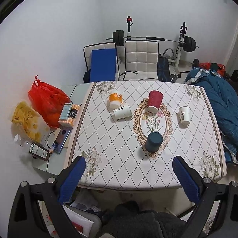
Of the table @ <164, 175> and pixel <79, 102>, the camera is farther from pixel <79, 102>.
The Euclidean distance from the table @ <164, 175> to pixel <118, 56> measures 2397 millimeters.
From where the picture was taken, pixel <118, 56> is about 2190 millimeters away.
Measured in 3D, the distance from pixel <158, 205> to pixel <49, 112> is 1288 millimeters.
Pixel <47, 47> has a depth from the camera of 588 millimeters.
